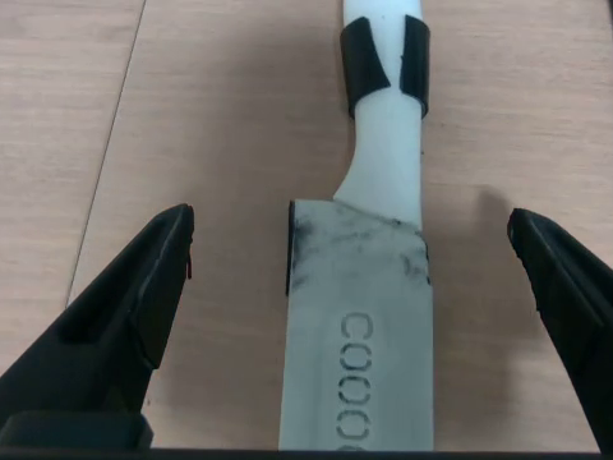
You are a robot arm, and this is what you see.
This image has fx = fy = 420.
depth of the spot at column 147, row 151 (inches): 6.6
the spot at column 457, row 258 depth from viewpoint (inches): 5.9
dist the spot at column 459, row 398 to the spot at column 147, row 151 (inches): 5.8
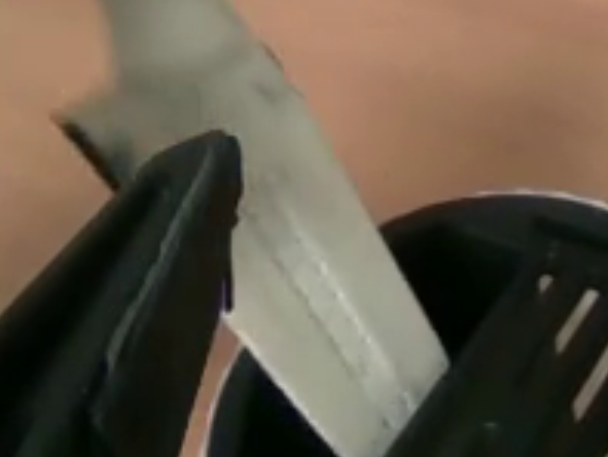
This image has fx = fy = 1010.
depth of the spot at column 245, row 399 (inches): 11.6
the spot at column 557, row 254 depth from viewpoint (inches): 11.5
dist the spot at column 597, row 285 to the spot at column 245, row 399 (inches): 4.1
